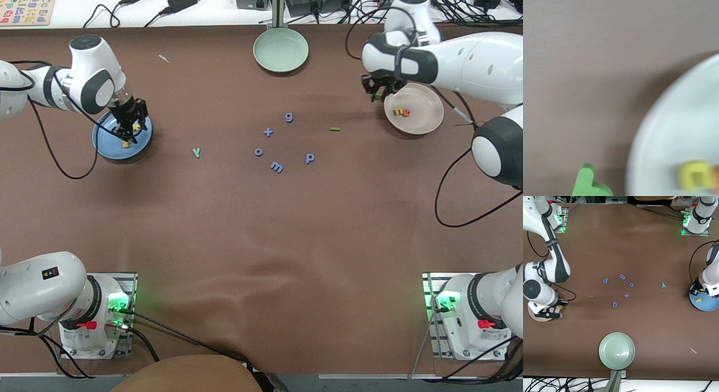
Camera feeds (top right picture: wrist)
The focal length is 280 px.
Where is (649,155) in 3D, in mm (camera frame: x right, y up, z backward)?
(21, -43, -205)

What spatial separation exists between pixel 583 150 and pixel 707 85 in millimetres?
106

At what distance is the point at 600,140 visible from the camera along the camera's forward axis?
21.8cm

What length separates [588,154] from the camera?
0.218 metres

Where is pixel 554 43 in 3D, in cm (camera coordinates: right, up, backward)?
(-4.9, 4.0, -20.5)

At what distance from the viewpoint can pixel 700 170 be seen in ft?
0.709

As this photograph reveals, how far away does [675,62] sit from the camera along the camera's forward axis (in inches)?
8.42

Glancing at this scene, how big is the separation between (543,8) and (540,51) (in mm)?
30

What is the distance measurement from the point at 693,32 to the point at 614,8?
2.38 inches

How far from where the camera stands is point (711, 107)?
0.216 metres

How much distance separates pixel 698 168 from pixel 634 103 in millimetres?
72

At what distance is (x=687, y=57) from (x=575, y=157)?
116 millimetres

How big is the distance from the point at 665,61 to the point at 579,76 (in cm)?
6.6

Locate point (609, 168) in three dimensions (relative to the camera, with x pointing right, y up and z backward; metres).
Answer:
(-0.010, -0.057, -0.222)

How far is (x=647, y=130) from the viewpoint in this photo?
190mm

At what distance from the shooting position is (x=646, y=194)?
0.681 feet

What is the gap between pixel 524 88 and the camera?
20.8 cm

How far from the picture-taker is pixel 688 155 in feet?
0.722
